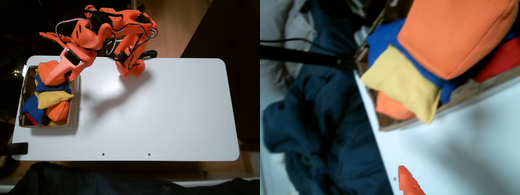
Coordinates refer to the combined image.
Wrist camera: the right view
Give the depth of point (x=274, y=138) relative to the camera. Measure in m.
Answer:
0.536 m
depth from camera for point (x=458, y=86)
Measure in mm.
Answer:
123 mm
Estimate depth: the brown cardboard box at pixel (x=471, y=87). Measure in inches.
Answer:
4.5 in
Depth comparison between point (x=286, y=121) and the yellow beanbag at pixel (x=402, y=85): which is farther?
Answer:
point (x=286, y=121)
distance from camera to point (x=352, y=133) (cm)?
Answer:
38.9 cm
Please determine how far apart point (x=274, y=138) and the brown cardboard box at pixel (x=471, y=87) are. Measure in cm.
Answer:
67.7 cm
